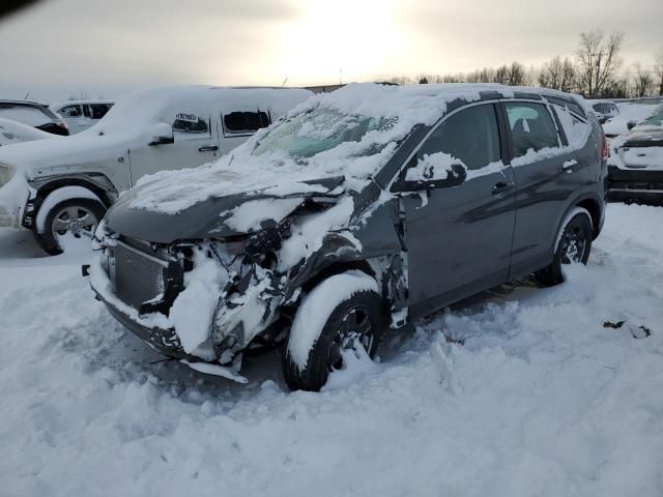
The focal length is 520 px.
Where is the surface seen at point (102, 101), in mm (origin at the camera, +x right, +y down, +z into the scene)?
(-7083, -4525, 15938)

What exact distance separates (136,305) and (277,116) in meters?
5.08

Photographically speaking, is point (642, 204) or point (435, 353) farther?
point (642, 204)

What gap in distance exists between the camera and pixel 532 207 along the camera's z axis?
409cm

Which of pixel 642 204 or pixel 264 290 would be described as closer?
pixel 264 290

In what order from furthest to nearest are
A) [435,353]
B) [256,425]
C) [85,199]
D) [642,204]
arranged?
[642,204], [85,199], [435,353], [256,425]

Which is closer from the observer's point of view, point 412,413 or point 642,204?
point 412,413

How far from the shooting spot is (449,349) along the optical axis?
11.1ft

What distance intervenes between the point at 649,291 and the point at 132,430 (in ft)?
13.7

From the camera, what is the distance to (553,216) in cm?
434

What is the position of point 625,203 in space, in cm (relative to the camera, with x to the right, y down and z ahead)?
(485, -74, 852)

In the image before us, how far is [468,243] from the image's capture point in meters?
3.62

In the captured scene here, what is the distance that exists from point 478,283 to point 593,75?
7117 centimetres

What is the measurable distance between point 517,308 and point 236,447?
2591 mm

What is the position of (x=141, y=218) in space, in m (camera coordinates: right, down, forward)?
(-1.11, -0.17, 3.01)

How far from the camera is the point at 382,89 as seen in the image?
155 inches

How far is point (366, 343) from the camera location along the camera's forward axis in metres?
3.23

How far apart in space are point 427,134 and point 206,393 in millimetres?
2136

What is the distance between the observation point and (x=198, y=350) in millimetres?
2604

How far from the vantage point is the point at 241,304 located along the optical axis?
8.56 feet

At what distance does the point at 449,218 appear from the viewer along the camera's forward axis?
3443 millimetres

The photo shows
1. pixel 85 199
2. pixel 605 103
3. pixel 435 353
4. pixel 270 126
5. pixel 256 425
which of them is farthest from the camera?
pixel 605 103

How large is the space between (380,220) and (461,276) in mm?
900
